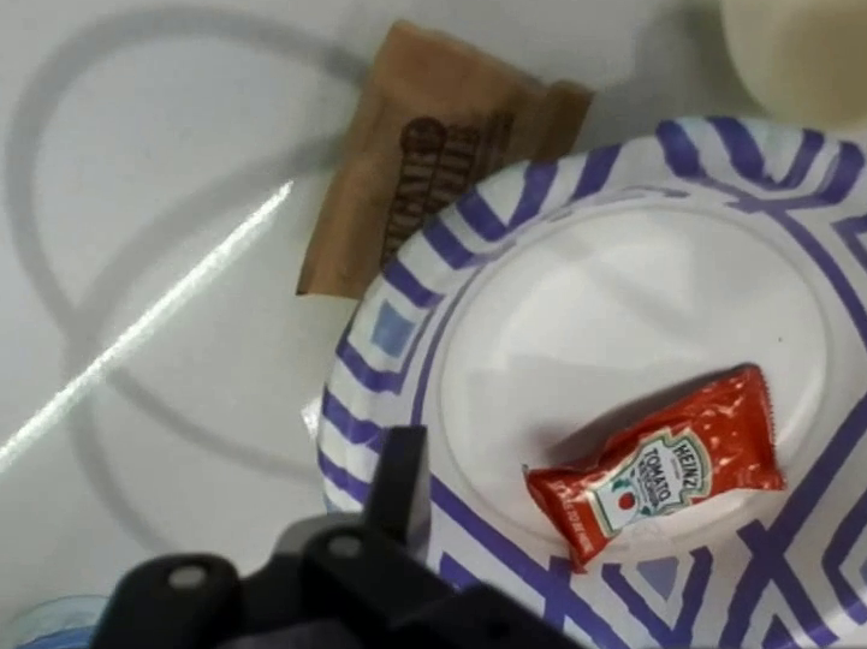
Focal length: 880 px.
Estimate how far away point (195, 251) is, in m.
0.205
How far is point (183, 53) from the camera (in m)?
0.184
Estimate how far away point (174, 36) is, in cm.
18.2
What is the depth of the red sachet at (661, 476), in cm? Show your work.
Physical span ≈ 6.6 cm
Edge pixels: (556, 528), (772, 422)
Span in pixels = √((772 − 556)² + (528 − 422)²) = 241 px
Depth = focal length × physical span ÷ span in pixels = 880 × 6.6 ÷ 241 = 24.1 cm
